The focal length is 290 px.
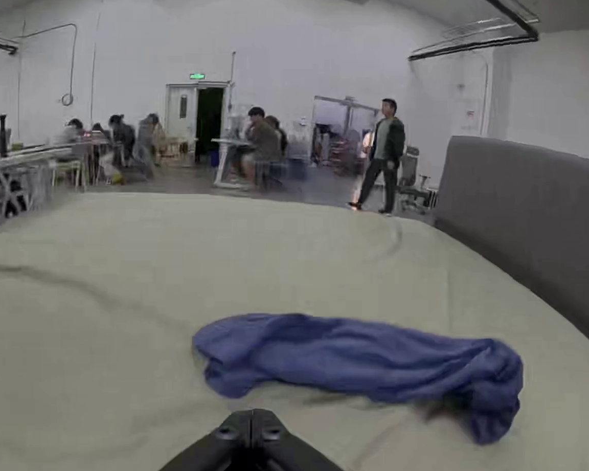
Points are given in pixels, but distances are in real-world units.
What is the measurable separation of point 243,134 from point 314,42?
389.7cm

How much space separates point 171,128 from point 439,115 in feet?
23.142

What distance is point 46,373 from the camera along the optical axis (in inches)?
9.65

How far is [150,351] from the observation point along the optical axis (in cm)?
33.6

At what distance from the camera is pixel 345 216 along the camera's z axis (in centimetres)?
130.4

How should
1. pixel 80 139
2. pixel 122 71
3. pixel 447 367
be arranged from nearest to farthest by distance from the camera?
pixel 447 367
pixel 80 139
pixel 122 71

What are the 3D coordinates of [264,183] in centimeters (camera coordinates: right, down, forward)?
(-48.6, -88.7, 488.0)

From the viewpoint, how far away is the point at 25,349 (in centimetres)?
26.7

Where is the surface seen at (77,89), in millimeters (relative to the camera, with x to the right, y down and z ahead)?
(-5084, -3956, 5368)

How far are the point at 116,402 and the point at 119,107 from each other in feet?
24.882

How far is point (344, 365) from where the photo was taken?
332mm

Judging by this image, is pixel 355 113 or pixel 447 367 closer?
pixel 447 367

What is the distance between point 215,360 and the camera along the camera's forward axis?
31.5cm

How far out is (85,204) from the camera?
1018 millimetres

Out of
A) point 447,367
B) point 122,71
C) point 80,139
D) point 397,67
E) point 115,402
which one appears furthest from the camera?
point 397,67

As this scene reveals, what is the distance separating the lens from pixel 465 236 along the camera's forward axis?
4.100 ft

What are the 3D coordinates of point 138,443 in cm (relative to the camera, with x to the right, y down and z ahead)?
(-15.0, 20.3, 20.7)

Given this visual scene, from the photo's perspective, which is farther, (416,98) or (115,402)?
(416,98)

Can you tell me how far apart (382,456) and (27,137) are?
30.160ft

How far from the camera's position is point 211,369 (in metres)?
0.314

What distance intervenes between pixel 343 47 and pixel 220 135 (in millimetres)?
3812

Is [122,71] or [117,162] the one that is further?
[122,71]

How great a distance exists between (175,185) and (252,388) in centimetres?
449.5
